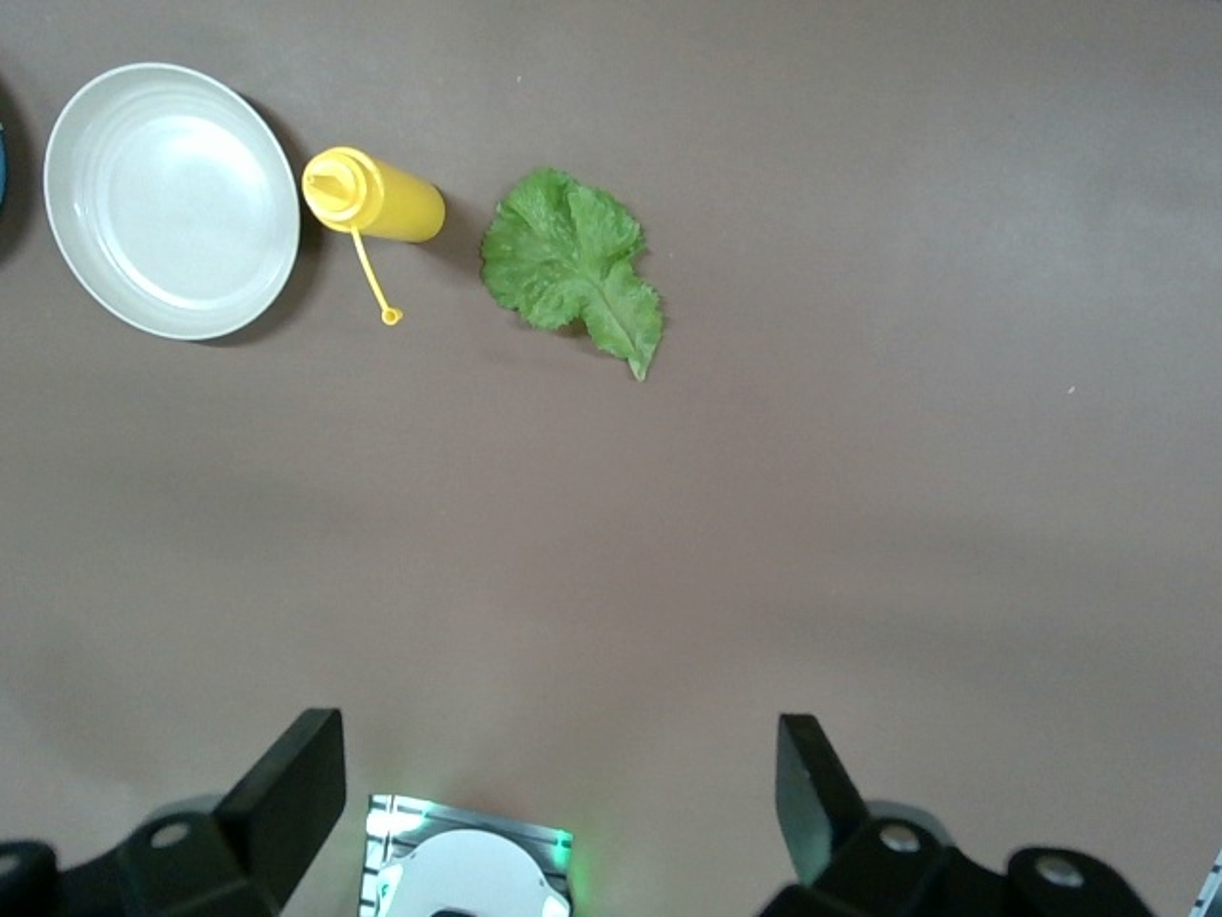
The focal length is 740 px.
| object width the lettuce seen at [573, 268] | 0.144 m |
